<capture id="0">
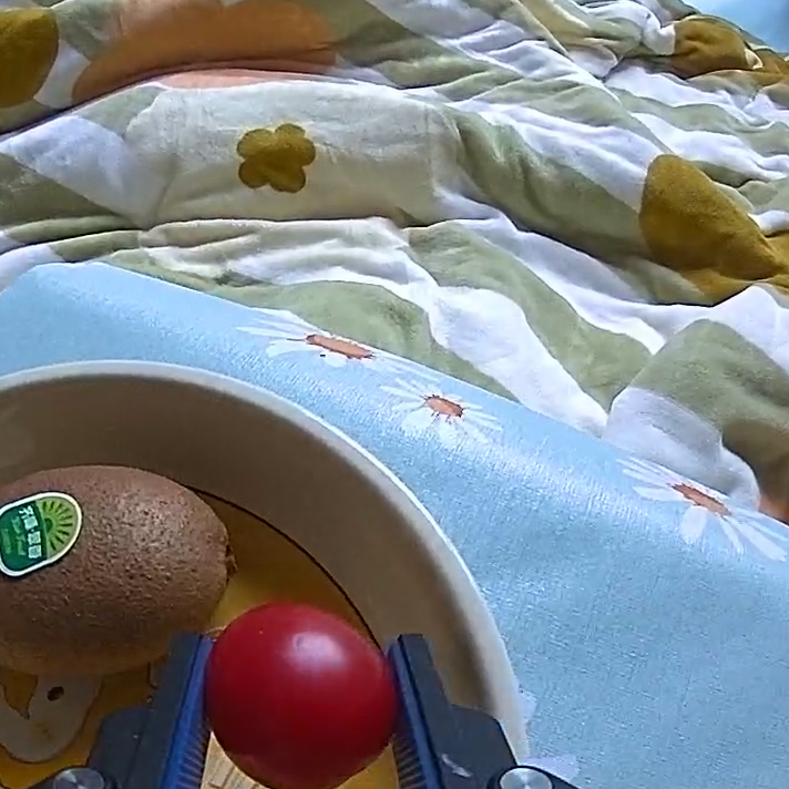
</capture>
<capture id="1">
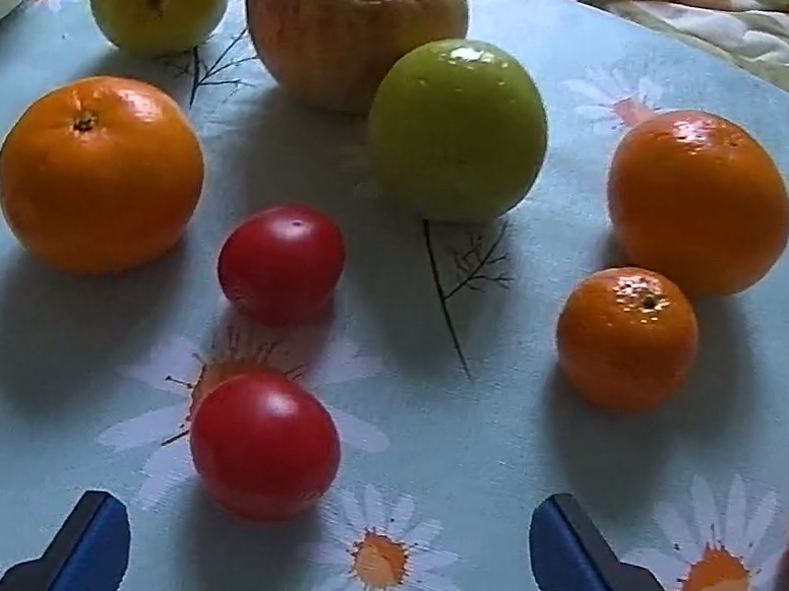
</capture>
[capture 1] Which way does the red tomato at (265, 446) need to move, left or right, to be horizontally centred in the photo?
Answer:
right
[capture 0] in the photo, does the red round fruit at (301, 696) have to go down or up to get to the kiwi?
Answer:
up
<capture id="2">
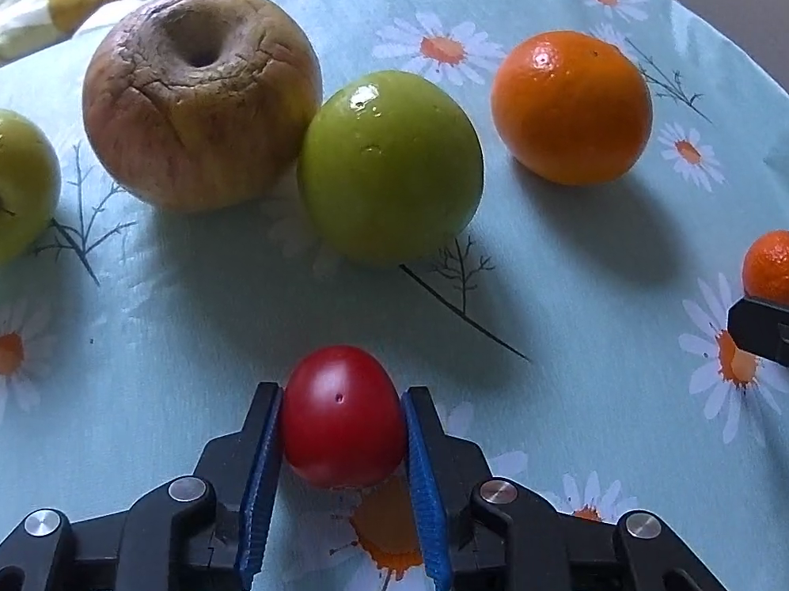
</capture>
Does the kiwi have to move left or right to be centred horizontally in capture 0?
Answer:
right
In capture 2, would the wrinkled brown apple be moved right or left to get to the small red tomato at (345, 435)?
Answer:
right
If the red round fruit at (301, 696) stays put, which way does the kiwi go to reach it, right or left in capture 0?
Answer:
right
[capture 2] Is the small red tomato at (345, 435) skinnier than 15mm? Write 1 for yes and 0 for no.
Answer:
0
